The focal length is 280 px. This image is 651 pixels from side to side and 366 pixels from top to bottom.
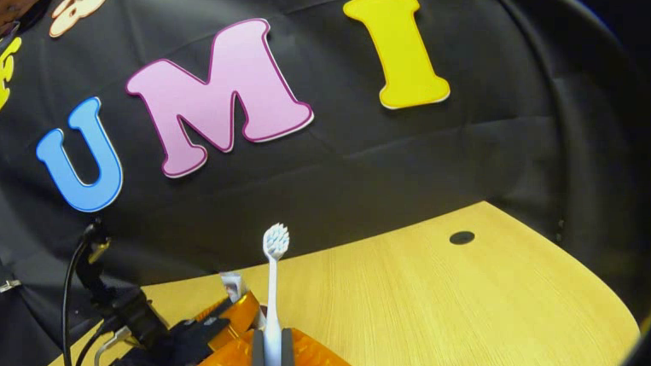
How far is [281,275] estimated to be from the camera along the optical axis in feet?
1.89

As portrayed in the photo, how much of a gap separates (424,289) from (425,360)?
5.86 inches

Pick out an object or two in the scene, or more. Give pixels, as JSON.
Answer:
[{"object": "toothpaste", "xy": [232, 285]}, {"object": "white toothbrush", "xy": [275, 278]}, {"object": "desktop", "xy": [491, 321]}]

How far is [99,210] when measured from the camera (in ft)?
1.83

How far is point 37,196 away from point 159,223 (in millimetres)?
509

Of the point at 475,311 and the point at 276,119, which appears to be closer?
the point at 475,311

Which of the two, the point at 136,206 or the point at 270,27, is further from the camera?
the point at 136,206

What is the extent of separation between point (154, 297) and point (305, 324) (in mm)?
526

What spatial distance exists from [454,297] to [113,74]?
0.84 m

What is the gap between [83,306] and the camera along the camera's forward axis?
58.5 cm

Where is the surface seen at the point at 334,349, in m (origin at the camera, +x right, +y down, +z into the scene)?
(0.024, 0.251, 0.307)

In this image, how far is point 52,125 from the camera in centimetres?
45.9

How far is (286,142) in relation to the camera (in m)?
0.54

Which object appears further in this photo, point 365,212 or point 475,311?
point 365,212

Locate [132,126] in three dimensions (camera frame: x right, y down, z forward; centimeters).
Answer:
(-42.5, -16.0, 49.8)

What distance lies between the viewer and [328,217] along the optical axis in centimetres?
60.5

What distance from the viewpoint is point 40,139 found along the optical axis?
1.498 ft

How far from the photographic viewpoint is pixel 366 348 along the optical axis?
293mm
